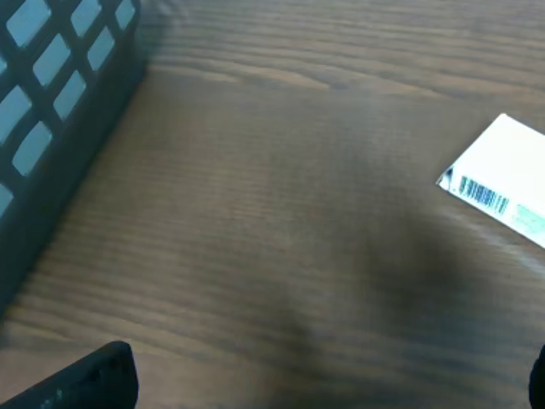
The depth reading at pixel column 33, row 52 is 21.7 cm.
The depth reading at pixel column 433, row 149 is 25.8 cm.
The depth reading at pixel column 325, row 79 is 30.0 cm.
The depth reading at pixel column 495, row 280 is 21.2 cm.
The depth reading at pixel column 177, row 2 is 36.5 cm.
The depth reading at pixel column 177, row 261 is 24.4 cm.
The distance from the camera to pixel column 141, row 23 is 35.5 cm.
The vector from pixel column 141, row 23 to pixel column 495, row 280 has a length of 29.9 cm.
